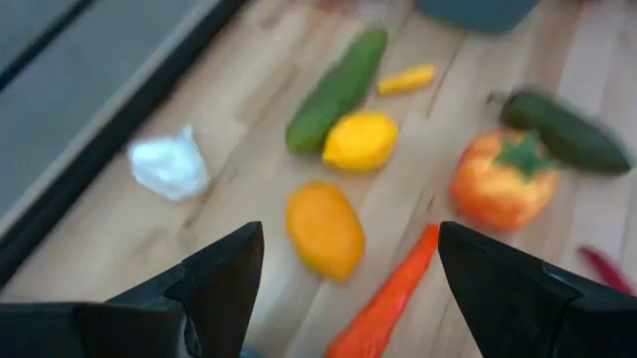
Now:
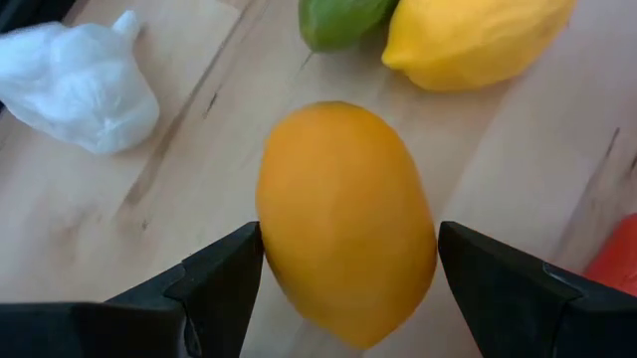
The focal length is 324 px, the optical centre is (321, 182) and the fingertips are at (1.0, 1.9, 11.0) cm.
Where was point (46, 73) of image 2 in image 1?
[168, 159]
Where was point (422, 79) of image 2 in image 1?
[340, 166]
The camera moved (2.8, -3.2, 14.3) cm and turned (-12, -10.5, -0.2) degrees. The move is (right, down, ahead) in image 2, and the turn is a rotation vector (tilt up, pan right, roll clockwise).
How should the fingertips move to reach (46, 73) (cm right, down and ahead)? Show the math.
Same point in image 1: (168, 159)
Lens distortion: small
Corrected for the turn = (168, 159) rotated by (12, 10.5, 0.2) degrees = (232, 92)
Disparity in x = 232 − 46 = 186 px
Pixels from centre = 232 − 321 = -89 px
Depth = (focal length × move right − pixels from centre × move ahead) ÷ disparity = (324 × 2.8 − (-89) × 14.3) ÷ 186 = (907.2 − (-1272.7)) ÷ 186 = 2179.9 ÷ 186 = 11.7 cm
Right of the camera ≈ -10.1 cm
Down from the camera ≈ -4.0 cm
From the fingertips = (right, down, depth) − fingertips = (-10.1, -4.0, 11.7) − (1.0, 1.9, 11.0) = (-11.1, -5.9, 0.7) cm
If I closed now, would that point be between the fingertips? no
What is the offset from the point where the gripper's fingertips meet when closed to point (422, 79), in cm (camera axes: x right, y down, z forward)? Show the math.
Same point in image 1: (340, 166)
Lens distortion: small, but the parallax is too slight for a reliable depth
Depth ≈ 12.2 cm
Right of the camera = (x − centre x) × depth ÷ focal length = (422 − 321) × 12.2 ÷ 324 = 3.8 cm
Down from the camera = (y − centre y) × depth ÷ focal length = (79 − 182) × 12.2 ÷ 324 = -3.9 cm
From the fingertips = (right, down, depth) − fingertips = (3.8, -3.9, 12.2) − (1.0, 1.9, 11.0) = (2.8, -5.8, 1.2) cm
If I closed now, would that point be between the fingertips? no
